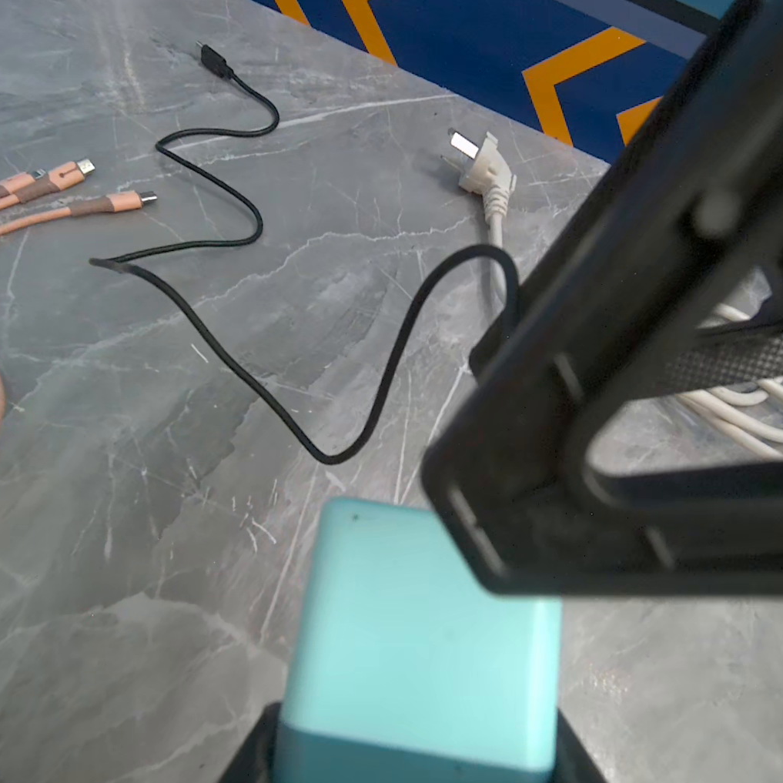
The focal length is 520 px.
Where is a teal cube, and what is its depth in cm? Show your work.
Location: (416, 740)
Edges: (294, 660), (556, 702)
Apparent size = sqrt((556 - 294)**2 + (702 - 660)**2) = 265 px
Physical size ~ 4.0 cm
Depth = focal length * physical size / apparent size = 520 * 4.0 / 265 = 7.8 cm
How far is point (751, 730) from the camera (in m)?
0.206
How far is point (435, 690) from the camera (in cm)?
7.5
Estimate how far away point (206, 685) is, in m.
0.175
